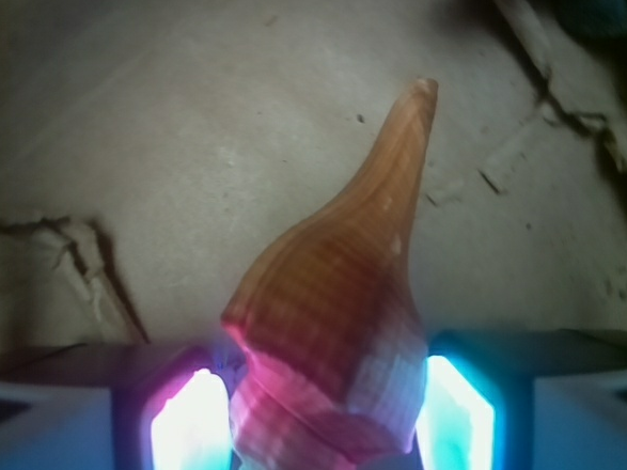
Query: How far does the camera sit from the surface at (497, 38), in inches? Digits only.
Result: 3.3
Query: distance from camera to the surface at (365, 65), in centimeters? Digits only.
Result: 8.2
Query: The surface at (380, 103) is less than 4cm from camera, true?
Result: No.
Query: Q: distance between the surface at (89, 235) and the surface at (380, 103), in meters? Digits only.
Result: 0.073
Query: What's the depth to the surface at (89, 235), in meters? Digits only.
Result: 0.077
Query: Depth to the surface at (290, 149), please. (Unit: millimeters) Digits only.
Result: 80
